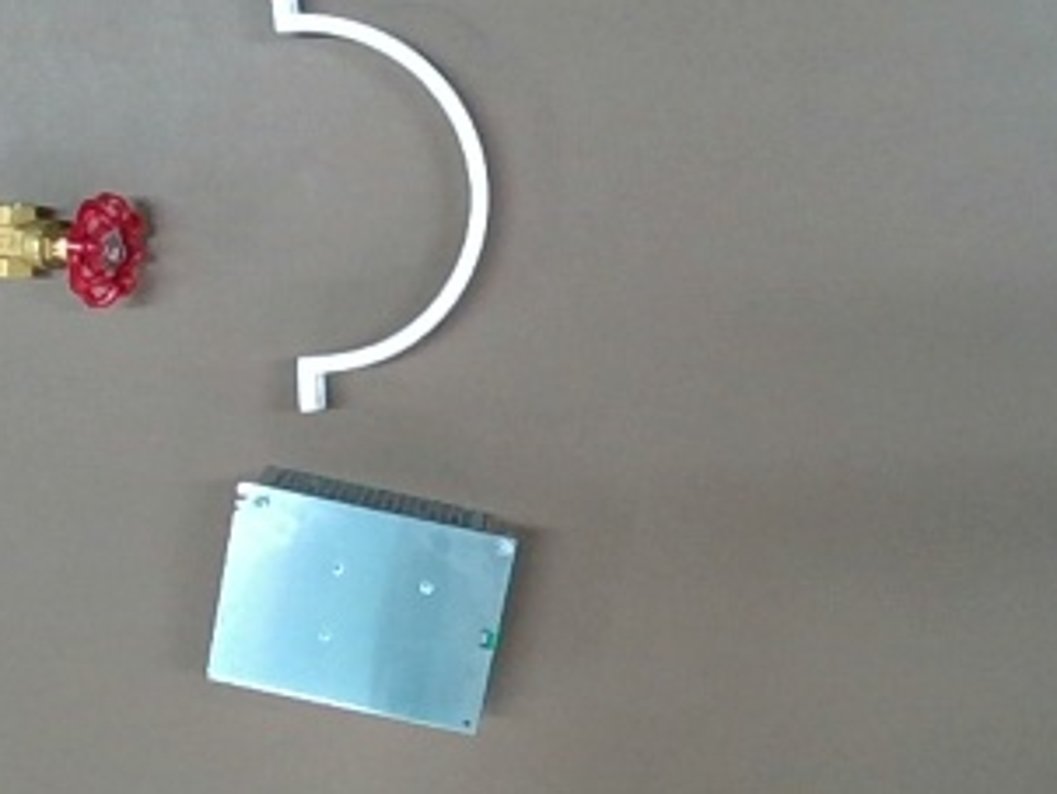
1. Reading the objects left to right like words in a sentence, does the red-handled brass valve come after or before the white curved bracket?
before
2. Which way, right or left in the camera's view, would the white curved bracket move if kicked on the side turned toward the red-handled brass valve?
right
3. Measured horizontally, which side edge of the photo is a shorter distance from the silver metal box near (365, 596): right or left?
left
4. To set a sponge in the opposite half of the image from the silver metal box near (365, 596), should the robot put it in the left or right half?
right
